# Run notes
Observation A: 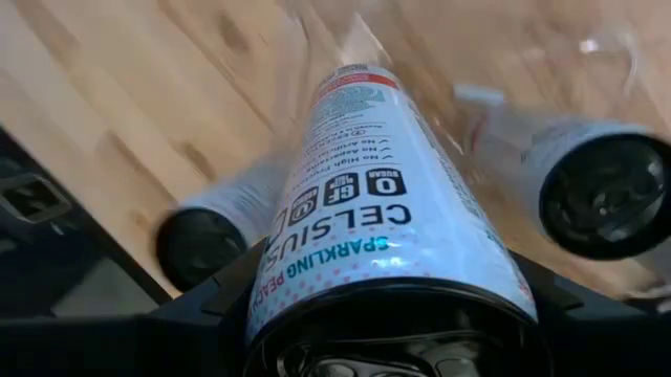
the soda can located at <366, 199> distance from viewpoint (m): 0.074
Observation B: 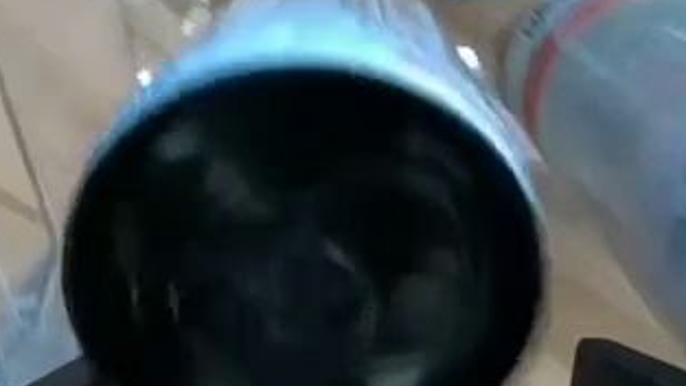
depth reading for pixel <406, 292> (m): 0.084
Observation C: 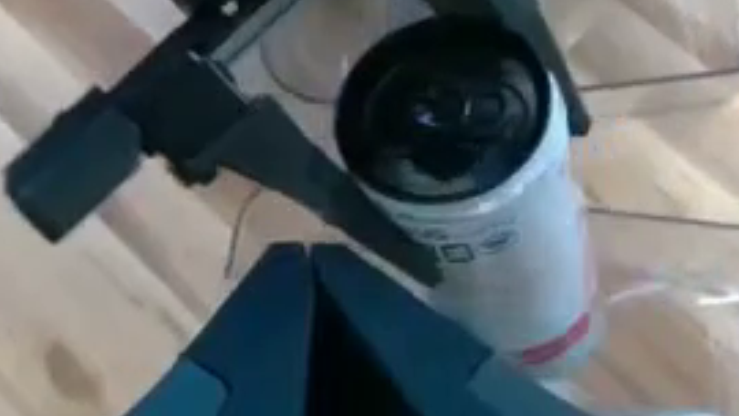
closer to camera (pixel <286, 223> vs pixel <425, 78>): pixel <425, 78>
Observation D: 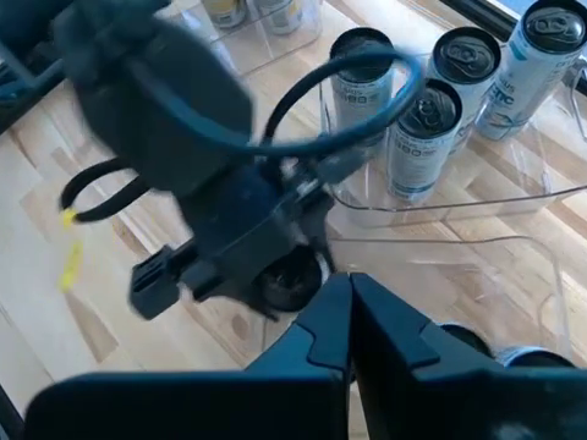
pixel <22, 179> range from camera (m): 0.554
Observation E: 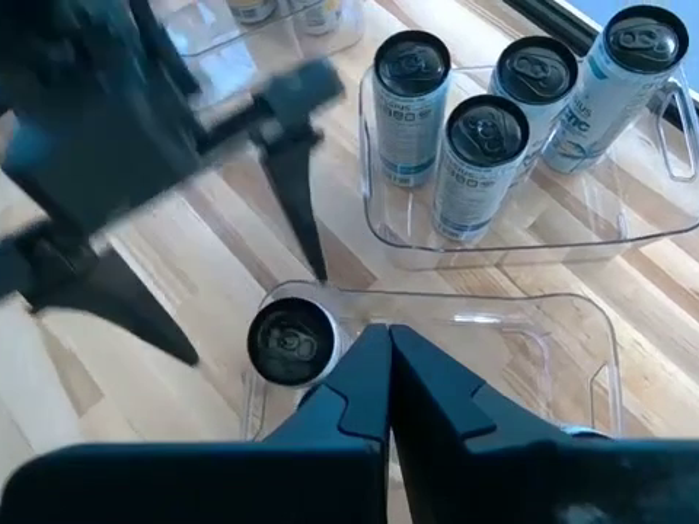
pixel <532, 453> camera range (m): 0.041
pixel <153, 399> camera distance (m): 0.449
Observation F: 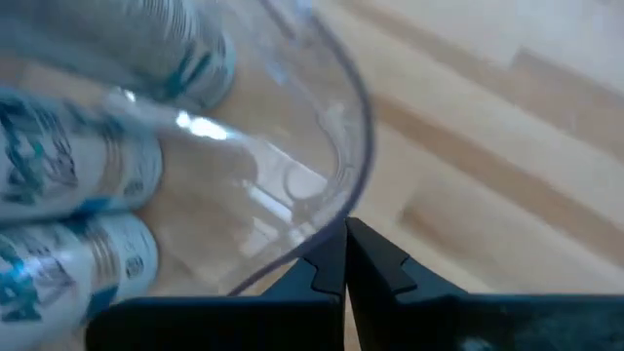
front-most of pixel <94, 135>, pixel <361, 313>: pixel <361, 313>
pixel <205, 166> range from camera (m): 0.190
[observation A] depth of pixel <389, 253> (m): 0.062
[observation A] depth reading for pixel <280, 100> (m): 0.301
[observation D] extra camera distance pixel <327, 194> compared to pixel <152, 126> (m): 0.117
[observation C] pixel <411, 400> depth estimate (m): 0.069
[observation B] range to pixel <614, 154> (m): 0.129
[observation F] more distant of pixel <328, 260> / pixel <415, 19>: pixel <415, 19>
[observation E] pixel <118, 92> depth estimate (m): 0.164
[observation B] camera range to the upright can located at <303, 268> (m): 0.084
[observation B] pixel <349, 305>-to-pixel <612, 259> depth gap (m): 0.172
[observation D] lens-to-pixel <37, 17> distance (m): 0.197
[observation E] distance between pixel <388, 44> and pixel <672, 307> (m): 0.339
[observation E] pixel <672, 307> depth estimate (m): 0.423
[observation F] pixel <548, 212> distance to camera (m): 0.160
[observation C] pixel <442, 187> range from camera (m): 0.215
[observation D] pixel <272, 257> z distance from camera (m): 0.224
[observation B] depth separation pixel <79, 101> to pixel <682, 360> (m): 0.036
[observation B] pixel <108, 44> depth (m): 0.228
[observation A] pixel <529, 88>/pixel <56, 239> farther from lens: pixel <56, 239>
